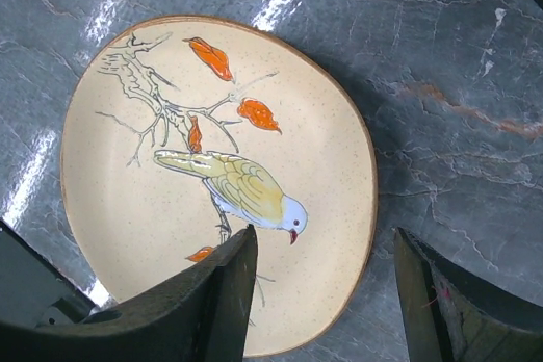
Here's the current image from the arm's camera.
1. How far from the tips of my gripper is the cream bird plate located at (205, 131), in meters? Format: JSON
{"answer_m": 0.127}
